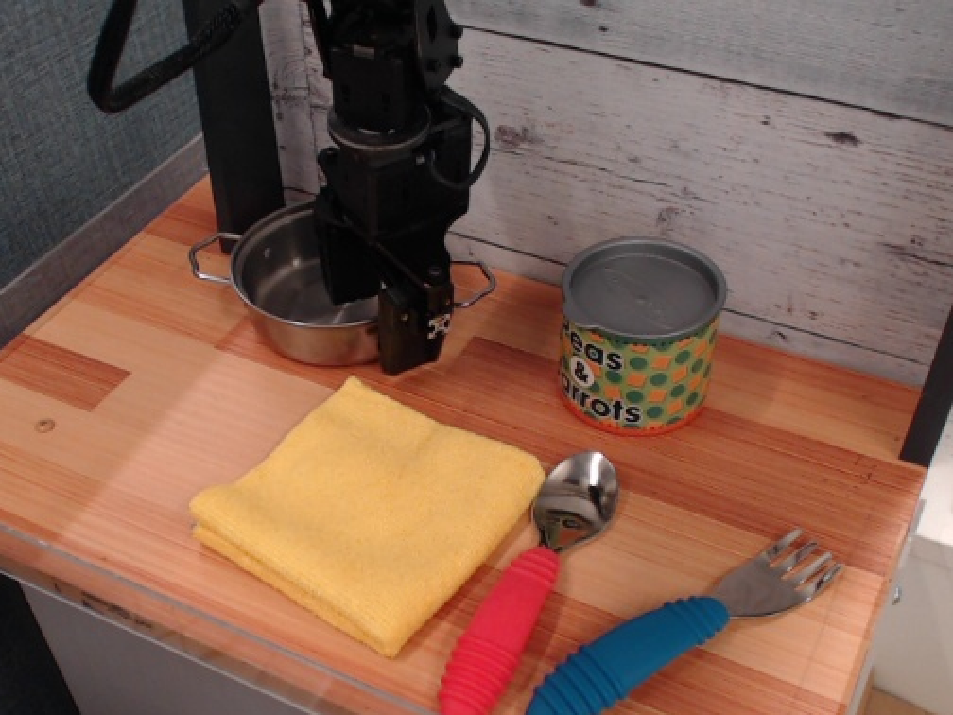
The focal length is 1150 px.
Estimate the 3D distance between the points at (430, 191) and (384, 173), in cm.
2.6
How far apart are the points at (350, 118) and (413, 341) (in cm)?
10.1
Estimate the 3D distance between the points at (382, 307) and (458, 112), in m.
0.083
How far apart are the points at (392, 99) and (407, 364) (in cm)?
12.2
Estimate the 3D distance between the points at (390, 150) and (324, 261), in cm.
9.8
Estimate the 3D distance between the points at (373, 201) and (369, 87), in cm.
4.6
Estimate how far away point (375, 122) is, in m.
0.433
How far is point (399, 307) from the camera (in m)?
0.463
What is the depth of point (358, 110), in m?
0.432
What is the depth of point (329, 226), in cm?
50.2
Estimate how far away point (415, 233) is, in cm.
46.8
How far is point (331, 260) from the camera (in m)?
0.516
